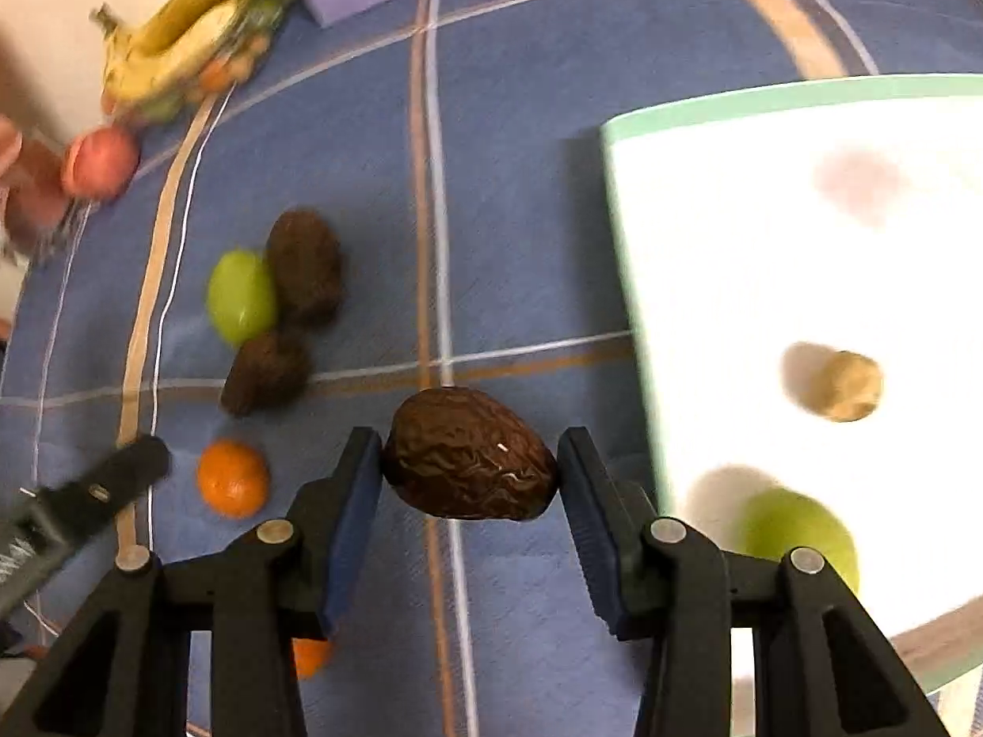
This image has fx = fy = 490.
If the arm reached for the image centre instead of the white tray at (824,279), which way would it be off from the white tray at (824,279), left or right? left
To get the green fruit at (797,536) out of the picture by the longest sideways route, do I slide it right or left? left
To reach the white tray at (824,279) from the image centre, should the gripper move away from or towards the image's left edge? away from
